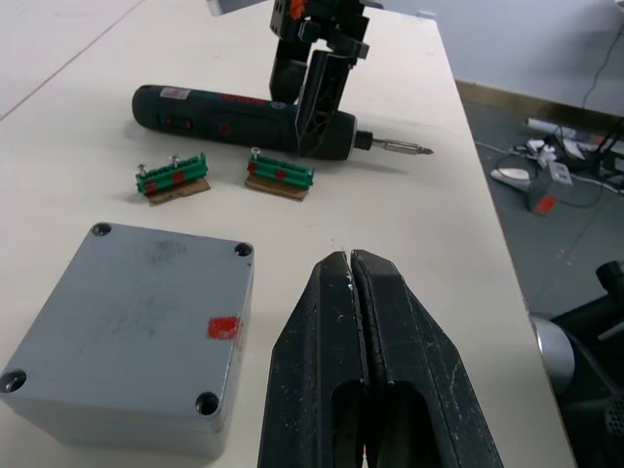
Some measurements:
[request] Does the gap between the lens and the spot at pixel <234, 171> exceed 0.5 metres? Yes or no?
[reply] no
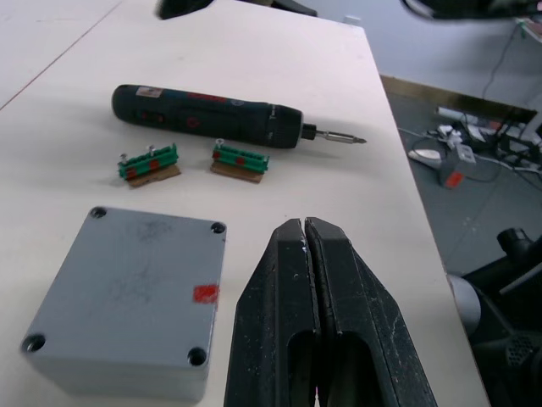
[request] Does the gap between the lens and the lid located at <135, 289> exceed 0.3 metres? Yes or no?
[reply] no
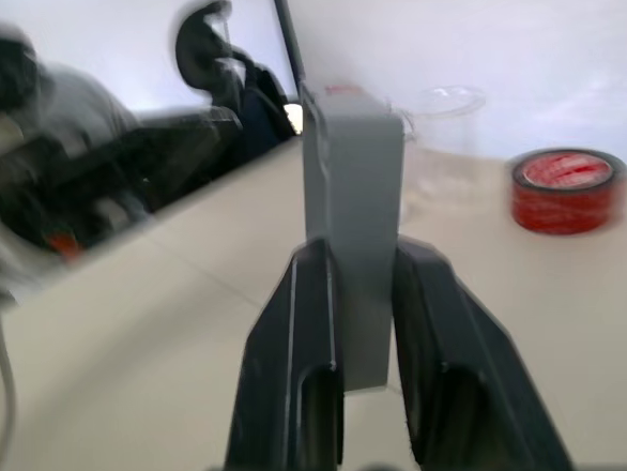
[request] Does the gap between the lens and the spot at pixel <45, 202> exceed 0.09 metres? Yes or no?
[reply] yes
